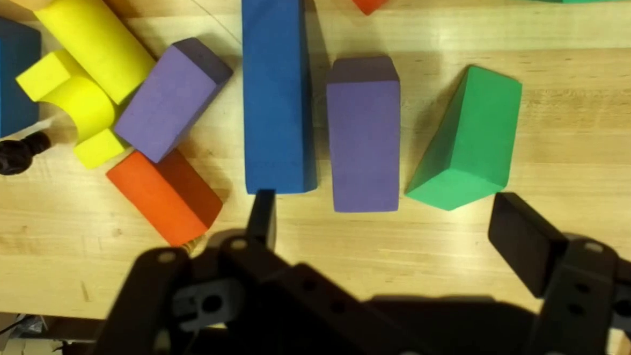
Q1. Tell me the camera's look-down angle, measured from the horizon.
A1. ~63°

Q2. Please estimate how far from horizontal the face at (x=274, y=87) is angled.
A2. ~25°

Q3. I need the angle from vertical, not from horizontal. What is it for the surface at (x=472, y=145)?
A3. ~49°

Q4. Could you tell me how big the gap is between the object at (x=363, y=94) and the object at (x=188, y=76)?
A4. ~7.1 cm

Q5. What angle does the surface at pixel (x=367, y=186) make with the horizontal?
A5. ~1°

